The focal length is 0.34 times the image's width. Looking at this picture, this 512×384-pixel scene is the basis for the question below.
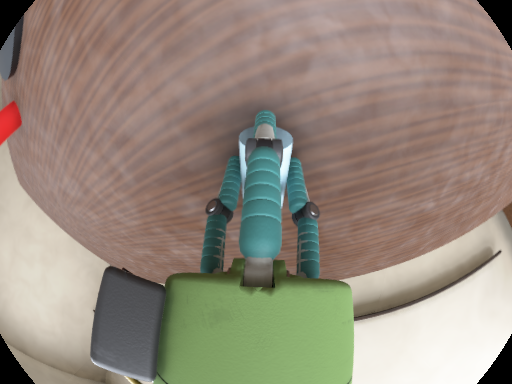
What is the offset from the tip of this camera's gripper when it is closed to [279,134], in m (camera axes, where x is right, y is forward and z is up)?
(0.010, -0.014, 0.014)

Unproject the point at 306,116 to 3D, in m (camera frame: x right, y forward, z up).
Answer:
(0.039, 0.125, 0.059)

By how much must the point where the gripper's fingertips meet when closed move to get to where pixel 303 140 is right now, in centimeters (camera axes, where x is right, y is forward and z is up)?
(3.4, 1.0, 1.8)

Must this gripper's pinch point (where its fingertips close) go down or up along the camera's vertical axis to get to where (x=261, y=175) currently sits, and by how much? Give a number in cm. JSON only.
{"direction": "down", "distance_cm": 2.0}

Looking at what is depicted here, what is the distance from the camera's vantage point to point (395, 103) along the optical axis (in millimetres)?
100

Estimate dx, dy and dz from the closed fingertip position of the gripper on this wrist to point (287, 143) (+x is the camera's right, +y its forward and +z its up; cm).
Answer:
(1.4, -2.3, 0.5)

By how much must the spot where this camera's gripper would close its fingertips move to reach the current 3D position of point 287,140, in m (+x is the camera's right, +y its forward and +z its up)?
(0.014, -0.020, 0.008)

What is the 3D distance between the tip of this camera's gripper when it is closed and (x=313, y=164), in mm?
54

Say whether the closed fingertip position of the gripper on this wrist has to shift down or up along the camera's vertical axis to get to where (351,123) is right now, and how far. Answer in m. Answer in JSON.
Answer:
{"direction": "up", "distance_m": 0.031}

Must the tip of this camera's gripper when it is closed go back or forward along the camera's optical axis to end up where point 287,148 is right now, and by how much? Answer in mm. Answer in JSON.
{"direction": "back", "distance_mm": 25}

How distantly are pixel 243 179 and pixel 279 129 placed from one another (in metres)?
0.04

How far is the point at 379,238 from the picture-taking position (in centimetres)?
25.0

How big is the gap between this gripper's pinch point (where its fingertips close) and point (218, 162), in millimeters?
55

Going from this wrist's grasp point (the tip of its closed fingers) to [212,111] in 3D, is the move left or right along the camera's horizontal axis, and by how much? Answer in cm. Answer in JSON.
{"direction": "left", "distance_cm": 4.1}

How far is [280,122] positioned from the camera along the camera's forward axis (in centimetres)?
13.1

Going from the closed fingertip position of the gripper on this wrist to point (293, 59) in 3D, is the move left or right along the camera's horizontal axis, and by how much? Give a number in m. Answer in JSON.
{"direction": "right", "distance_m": 0.019}

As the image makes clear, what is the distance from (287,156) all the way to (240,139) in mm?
32

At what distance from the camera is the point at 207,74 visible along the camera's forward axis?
0.10 meters

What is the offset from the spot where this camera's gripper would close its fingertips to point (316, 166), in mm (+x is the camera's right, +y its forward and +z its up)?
(51, 28, -1)
